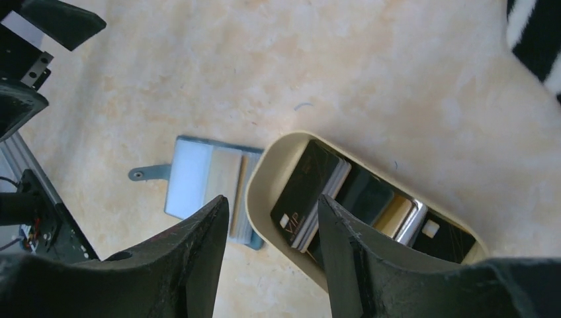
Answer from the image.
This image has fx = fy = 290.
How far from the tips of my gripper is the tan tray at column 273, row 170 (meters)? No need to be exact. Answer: about 0.13 m
